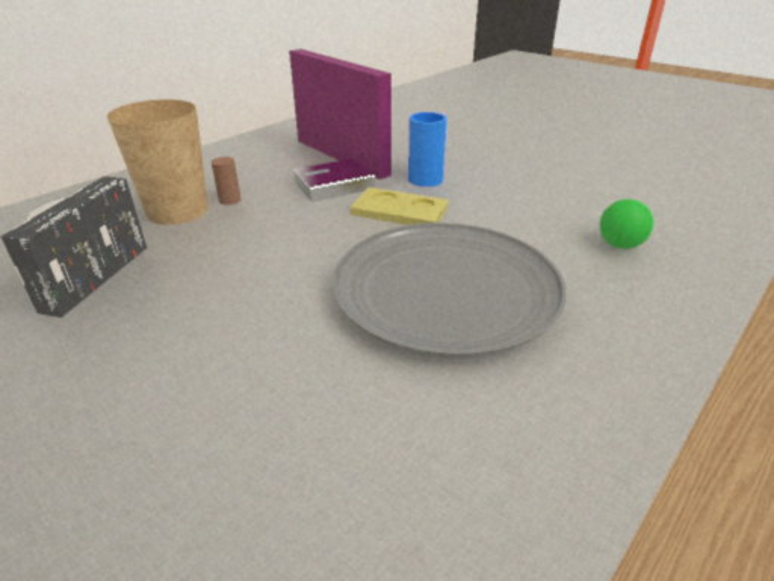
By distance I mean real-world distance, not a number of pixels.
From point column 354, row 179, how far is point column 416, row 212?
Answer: 109 mm.
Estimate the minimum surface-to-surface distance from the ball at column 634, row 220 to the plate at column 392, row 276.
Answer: 79 mm.
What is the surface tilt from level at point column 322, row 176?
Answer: 1 deg.
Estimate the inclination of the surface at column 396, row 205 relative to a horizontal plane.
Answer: 6 deg.
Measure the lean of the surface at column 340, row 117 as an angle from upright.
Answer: 0 deg.
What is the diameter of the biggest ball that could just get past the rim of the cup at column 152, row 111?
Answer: 90 mm.
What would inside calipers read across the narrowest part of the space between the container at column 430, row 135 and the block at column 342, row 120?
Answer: 24 mm.
